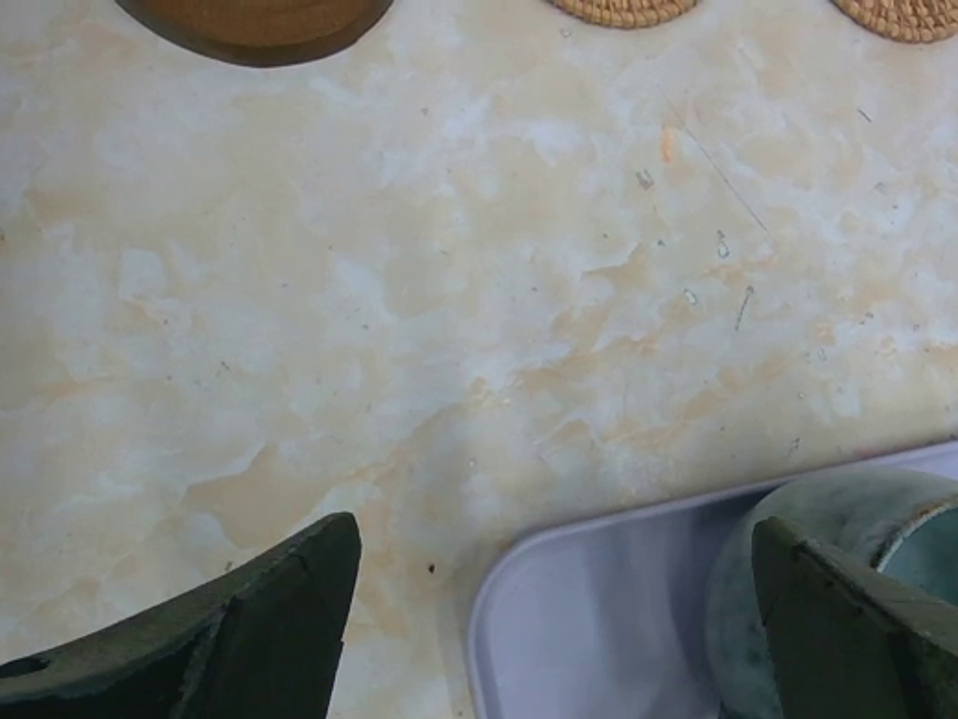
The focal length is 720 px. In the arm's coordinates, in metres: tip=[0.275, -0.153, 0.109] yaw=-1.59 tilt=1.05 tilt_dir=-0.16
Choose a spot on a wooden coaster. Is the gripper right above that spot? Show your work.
Wooden coaster: pixel (244, 32)
Going straight down, the gripper lands at: (495, 547)
Error right in the picture: about -0.086 m
Error up in the picture: about 0.163 m
Picture right, in the arm's axes = (cos(yaw), sin(yaw)) = (cos(-1.59), sin(-1.59)) = (-0.019, -1.000)
Picture up, in the arm's axes = (-sin(yaw), cos(yaw)) = (1.000, -0.019)
Move = error right * picture right + error up * picture up = -0.086 * (-0.019, -1.000) + 0.163 * (1.000, -0.019) = (0.165, 0.083) m
Target = tip + move = (0.275, -0.153) + (0.165, 0.083) = (0.440, -0.070) m
Distance to move = sqrt(0.165^2 + 0.083^2) = 0.185 m
Lined up (within 0.02 m)? 0.185 >= 0.02, so no
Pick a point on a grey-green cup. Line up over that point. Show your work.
Grey-green cup: pixel (953, 539)
Going straight down, the gripper lands at: (495, 547)
Error right in the picture: about 0.136 m
Error up in the picture: about 0.001 m
Picture right, in the arm's axes = (cos(yaw), sin(yaw)) = (cos(-1.59), sin(-1.59)) = (-0.019, -1.000)
Picture up, in the arm's axes = (-sin(yaw), cos(yaw)) = (1.000, -0.019)
Move = error right * picture right + error up * picture up = 0.136 * (-0.019, -1.000) + 0.001 * (1.000, -0.019) = (-0.002, -0.136) m
Target = tip + move = (0.275, -0.153) + (-0.002, -0.136) = (0.273, -0.289) m
Distance to move = sqrt((-0.002)^2 + (-0.136)^2) = 0.136 m
Lined up already (within 0.02 m)? 0.136 >= 0.02, so no
